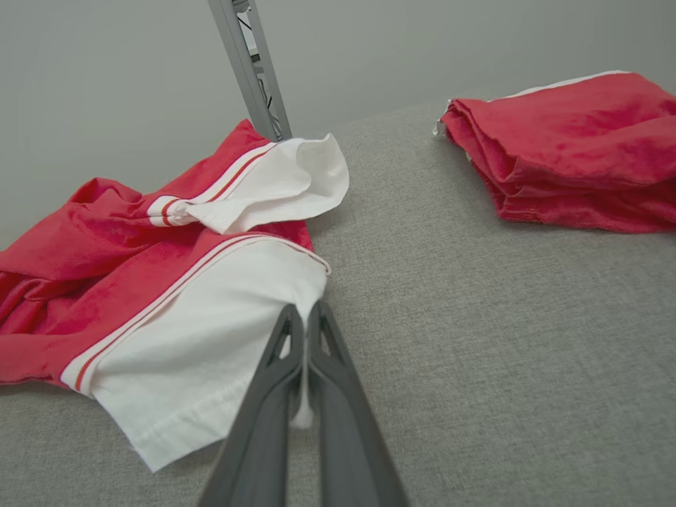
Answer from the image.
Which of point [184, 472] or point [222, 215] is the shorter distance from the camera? Point [184, 472]
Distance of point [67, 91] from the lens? 0.574 metres
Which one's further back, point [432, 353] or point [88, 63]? Point [88, 63]
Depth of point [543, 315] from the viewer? 0.167 metres
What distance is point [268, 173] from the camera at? 0.217 metres
